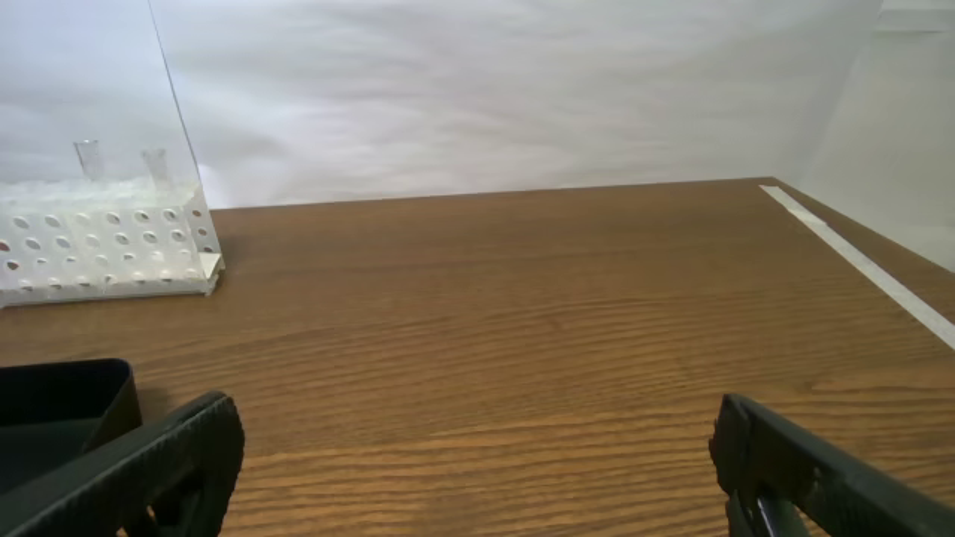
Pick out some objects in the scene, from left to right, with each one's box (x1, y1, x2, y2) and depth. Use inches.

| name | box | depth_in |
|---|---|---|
| black plastic bin | [0, 359, 142, 495] | 12.1 |
| white test tube rack | [0, 163, 224, 307] | 15.7 |
| clear test tube | [73, 140, 104, 182] | 16.3 |
| clear test tube | [142, 148, 172, 191] | 17.0 |

